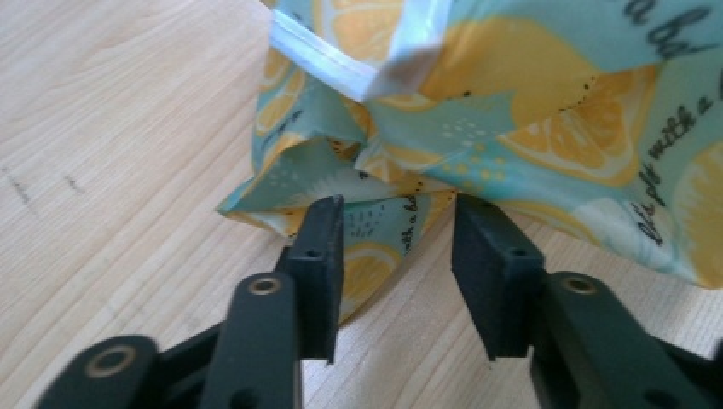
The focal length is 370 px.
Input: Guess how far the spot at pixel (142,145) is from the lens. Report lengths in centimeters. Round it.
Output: 19 centimeters
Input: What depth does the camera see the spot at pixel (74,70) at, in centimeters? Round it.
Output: 21 centimeters
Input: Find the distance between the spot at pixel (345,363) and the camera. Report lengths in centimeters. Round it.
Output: 14 centimeters
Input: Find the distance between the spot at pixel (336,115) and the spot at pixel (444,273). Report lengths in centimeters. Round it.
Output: 8 centimeters
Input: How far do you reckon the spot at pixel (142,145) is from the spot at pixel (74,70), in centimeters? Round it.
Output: 8 centimeters
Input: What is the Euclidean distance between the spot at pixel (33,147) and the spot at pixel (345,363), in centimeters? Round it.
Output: 20 centimeters
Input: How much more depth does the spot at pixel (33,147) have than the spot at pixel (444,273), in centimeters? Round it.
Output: 5 centimeters
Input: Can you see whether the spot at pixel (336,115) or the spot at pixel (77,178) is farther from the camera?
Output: The spot at pixel (77,178)
